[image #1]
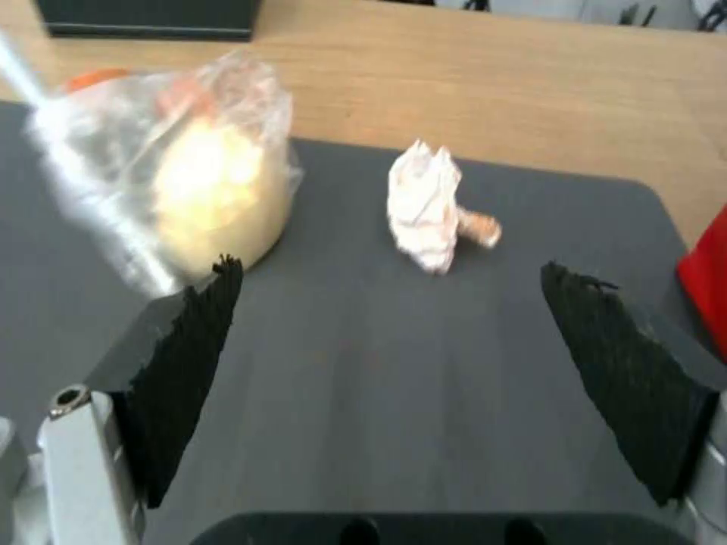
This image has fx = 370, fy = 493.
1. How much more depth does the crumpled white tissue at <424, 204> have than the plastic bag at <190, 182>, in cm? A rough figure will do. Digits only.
3
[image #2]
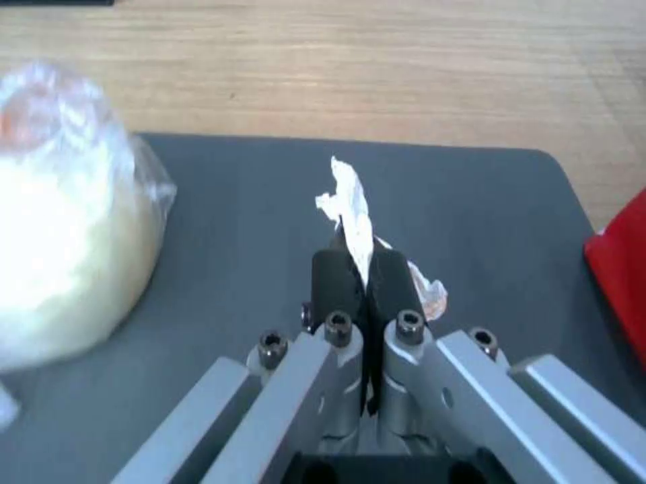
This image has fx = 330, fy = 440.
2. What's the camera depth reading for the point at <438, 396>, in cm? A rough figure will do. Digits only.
8
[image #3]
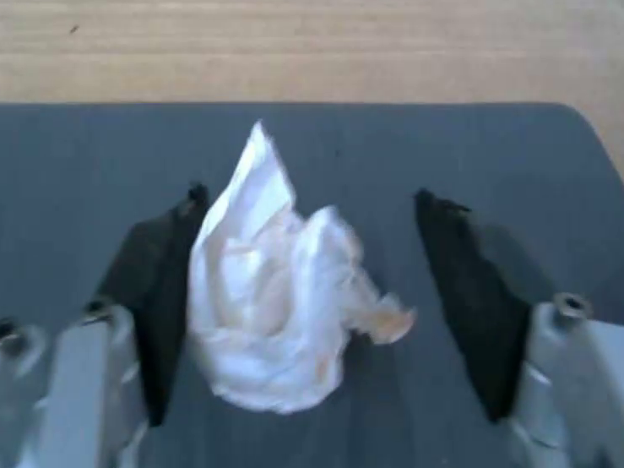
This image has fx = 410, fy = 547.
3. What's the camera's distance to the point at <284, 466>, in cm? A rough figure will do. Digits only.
12
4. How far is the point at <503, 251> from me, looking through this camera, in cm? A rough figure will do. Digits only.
10
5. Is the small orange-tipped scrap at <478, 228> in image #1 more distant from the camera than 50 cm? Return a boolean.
False
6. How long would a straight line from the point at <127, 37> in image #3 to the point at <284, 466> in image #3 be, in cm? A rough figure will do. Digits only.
15
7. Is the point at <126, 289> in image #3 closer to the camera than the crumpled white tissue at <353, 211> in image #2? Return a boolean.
True
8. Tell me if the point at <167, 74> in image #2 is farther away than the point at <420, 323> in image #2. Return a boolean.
True
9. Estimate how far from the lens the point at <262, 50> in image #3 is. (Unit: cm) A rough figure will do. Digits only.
19
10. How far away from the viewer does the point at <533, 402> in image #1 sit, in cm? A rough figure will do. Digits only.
19
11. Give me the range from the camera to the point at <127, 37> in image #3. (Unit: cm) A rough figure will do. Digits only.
17
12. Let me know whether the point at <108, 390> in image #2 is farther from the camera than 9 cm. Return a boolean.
True
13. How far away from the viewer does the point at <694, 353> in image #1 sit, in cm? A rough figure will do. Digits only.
8
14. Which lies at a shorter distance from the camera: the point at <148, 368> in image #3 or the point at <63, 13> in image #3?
point at <148, 368> in image #3
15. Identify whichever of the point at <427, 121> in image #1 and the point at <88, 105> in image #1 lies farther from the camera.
point at <427, 121> in image #1
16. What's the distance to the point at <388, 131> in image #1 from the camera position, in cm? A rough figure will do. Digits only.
31
